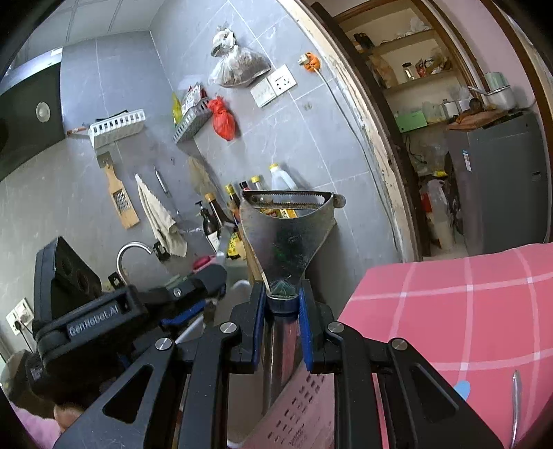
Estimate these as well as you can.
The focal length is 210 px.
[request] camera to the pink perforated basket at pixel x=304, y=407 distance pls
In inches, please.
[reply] about 4.1in
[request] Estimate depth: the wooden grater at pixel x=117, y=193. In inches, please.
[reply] about 26.4in
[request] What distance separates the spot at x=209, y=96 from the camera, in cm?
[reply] about 76.0cm
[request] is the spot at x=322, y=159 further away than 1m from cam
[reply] no
